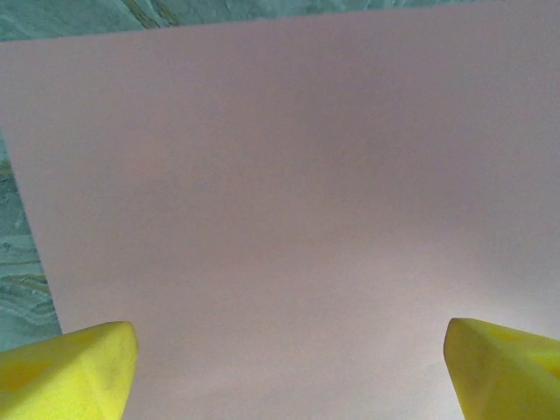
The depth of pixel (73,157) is 4 inches.
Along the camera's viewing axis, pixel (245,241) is 5 inches out.
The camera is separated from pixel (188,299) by 5 inches.
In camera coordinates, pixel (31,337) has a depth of 5 inches.
